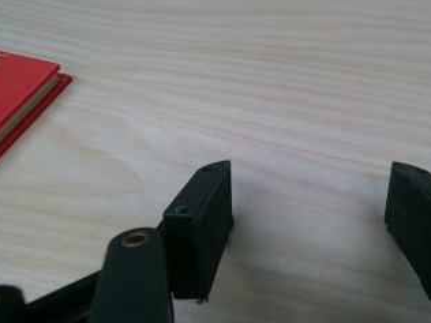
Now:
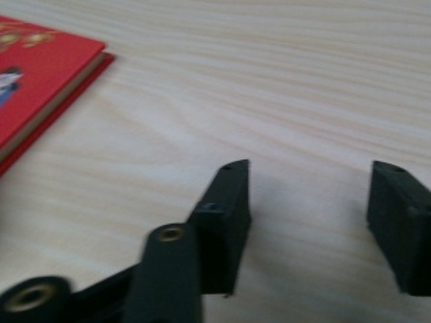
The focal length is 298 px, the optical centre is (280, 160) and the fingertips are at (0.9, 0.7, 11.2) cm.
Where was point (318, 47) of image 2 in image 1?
[290, 57]
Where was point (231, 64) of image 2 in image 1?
[196, 81]
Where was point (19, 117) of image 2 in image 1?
out of view
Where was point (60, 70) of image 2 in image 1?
[8, 96]
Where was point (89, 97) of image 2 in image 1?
[42, 124]
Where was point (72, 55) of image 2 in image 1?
[22, 78]
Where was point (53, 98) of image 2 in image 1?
[0, 128]
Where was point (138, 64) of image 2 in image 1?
[96, 85]
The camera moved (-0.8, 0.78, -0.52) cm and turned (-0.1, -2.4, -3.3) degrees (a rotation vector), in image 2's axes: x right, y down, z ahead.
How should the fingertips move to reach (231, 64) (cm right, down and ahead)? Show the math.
Match in image 1: (196, 81)
Lens distortion: small
Corrected for the turn = (196, 81) rotated by (0.1, 2.4, 3.3) degrees = (214, 77)
Disparity in x = 214 - 231 = -17 px
Pixels from centre = 214 - 280 = -66 px
Depth = (focal length * move right - pixels from centre * move ahead) / disparity = (298 * (-0.8) - (-66) * (-0.52)) / (-17) = (-238.4 - 34.32) / (-17) = -272.72 / (-17) = 16.0 cm
Right of the camera = (x - centre x) * depth / focal length = (231 - 280) * 16.0 / 298 = -2.6 cm
Down from the camera = (y - centre y) * depth / focal length = (64 - 160) * 16.0 / 298 = -5.2 cm
From the fingertips = (right, down, depth) - fingertips = (-2.6, -5.2, 16.0) - (0.9, 0.7, 11.2) = (-3.5, -5.9, 4.8) cm
Would the fingertips close on that exact spot? no
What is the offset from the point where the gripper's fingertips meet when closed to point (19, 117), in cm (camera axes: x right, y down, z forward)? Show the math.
Match in image 1: out of view, so can't triangulate
Depth by eye: about 12.0 cm
Right of the camera = (x - centre x) * depth / focal length = (19 - 280) * 12.0 / 298 = -10.5 cm
Down from the camera = (y - centre y) * depth / focal length = (117 - 160) * 12.0 / 298 = -1.7 cm
From the fingertips = (right, down, depth) - fingertips = (-10.5, -1.7, 12.0) - (0.9, 0.7, 11.2) = (-11.4, -2.4, 0.8) cm
Would the fingertips close on that exact spot? no
